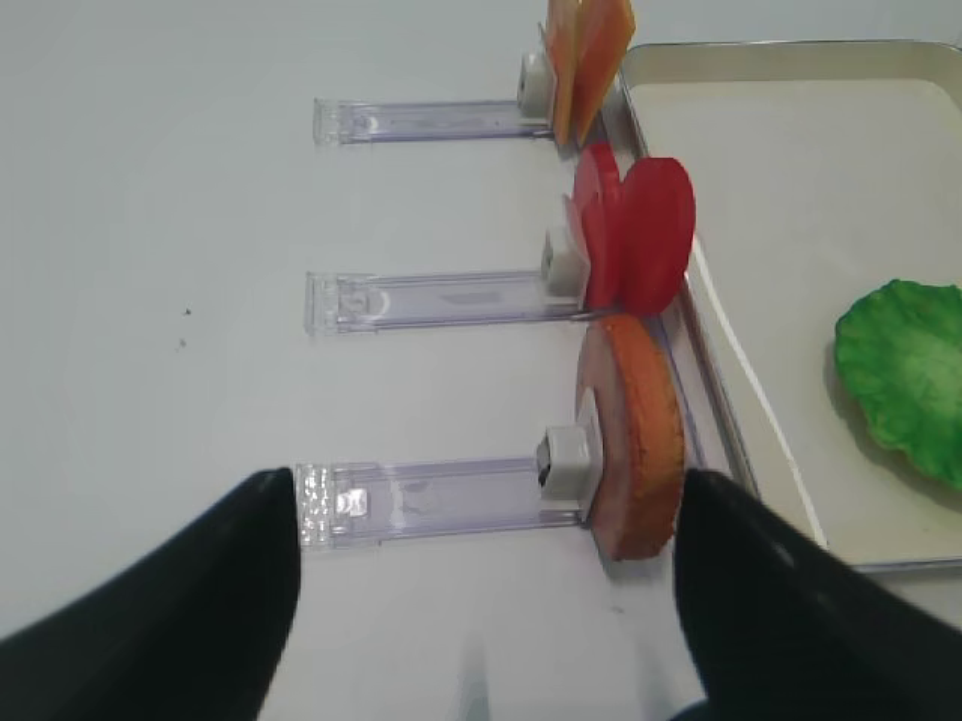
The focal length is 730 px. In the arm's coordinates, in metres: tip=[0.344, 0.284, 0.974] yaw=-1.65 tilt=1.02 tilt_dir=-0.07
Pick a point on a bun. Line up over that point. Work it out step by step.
Bun: pixel (639, 442)
Where the gripper would land: (483, 717)
Offset right in the image ≈ 0.053 m
Offset up in the image ≈ 0.068 m
Image right, in the arm's axes = (cos(yaw), sin(yaw)) = (cos(-1.65), sin(-1.65)) = (-0.079, -0.997)
Image up, in the arm's axes = (-sin(yaw), cos(yaw)) = (0.997, -0.079)
Move = offset right × image right + offset up × image up = 0.053 × (-0.079, -0.997) + 0.068 × (0.997, -0.079) = (0.064, -0.058) m
New position = tip + move = (0.344, 0.284) + (0.064, -0.058) = (0.408, 0.226) m
Length of the move = √(0.064² + (-0.058)²) = 0.086 m
Lined up before moving (within 0.02 m)? 0.086 ≥ 0.02, so no
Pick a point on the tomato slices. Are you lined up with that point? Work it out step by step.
Tomato slices: pixel (647, 232)
Where the gripper would land: (483, 717)
Offset right in the image ≈ 0.076 m
Offset up in the image ≈ 0.189 m
Image right, in the arm's axes = (cos(yaw), sin(yaw)) = (cos(-1.65), sin(-1.65)) = (-0.079, -0.997)
Image up, in the arm's axes = (-sin(yaw), cos(yaw)) = (0.997, -0.079)
Move = offset right × image right + offset up × image up = 0.076 × (-0.079, -0.997) + 0.189 × (0.997, -0.079) = (0.182, -0.091) m
New position = tip + move = (0.344, 0.284) + (0.182, -0.091) = (0.526, 0.193) m
Length of the move = √(0.182² + (-0.091)²) = 0.203 m
Lined up (within 0.02 m)? 0.203 ≥ 0.02, so no
